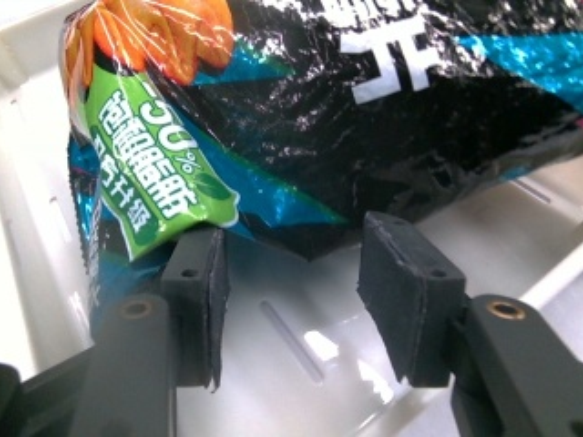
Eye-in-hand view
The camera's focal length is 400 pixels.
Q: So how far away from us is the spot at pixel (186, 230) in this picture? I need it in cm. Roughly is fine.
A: 9 cm
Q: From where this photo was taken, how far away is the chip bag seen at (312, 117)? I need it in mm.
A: 96 mm
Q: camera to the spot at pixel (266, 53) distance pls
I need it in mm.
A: 93 mm
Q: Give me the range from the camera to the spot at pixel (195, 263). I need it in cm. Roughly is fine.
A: 8 cm
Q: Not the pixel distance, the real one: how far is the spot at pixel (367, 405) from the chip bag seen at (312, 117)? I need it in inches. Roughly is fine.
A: 4 in
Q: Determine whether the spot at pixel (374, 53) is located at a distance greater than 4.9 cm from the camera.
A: yep
